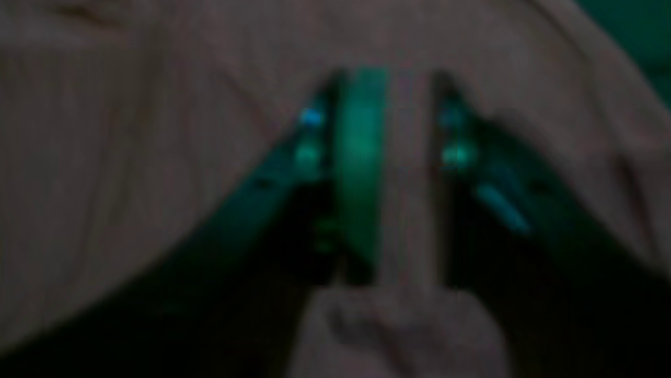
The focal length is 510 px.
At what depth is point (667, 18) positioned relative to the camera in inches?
5.36

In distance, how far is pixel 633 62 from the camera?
13.9 cm

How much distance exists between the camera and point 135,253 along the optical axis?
6.24 inches

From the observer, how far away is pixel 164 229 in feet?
0.514
